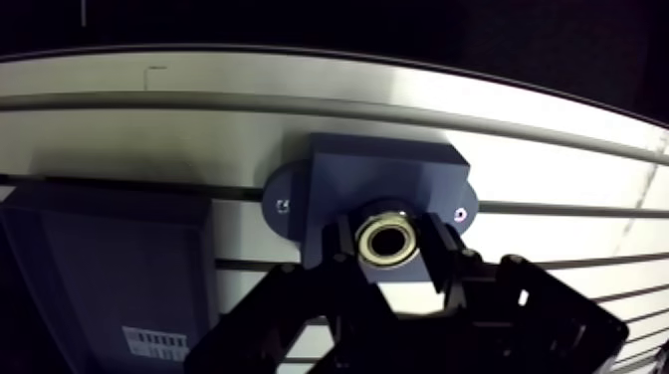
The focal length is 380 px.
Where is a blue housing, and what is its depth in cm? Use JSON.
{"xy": [383, 174], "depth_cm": 16.9}
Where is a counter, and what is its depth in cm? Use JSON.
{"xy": [149, 124], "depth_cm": 17.4}
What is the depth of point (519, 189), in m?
0.210
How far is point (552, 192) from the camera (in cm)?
21.4
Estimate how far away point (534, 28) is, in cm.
16.3
